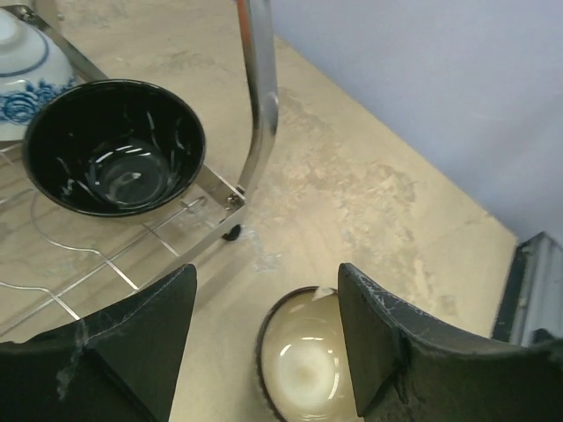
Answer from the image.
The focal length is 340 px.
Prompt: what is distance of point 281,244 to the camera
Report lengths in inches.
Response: 14.3 inches

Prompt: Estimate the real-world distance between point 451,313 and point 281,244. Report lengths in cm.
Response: 21.7 centimetres

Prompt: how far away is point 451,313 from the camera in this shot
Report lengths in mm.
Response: 396 millimetres

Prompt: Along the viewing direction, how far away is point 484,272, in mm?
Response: 457 millimetres

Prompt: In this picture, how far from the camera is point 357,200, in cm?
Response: 44.2 centimetres

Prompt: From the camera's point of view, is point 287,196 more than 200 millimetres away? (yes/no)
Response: Yes

